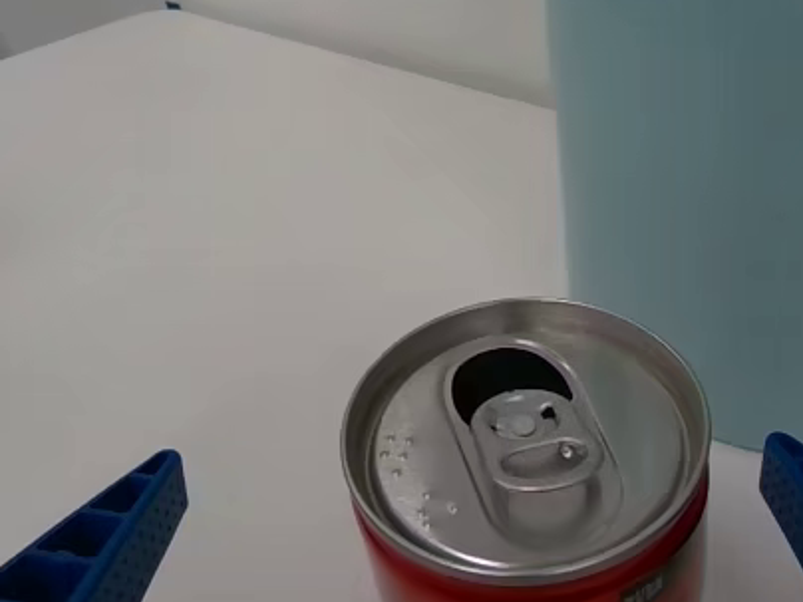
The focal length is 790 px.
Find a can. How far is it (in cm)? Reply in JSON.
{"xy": [531, 527], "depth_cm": 9.7}
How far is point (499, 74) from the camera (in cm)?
46.1
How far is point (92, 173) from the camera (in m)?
0.430
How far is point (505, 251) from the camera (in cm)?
32.4
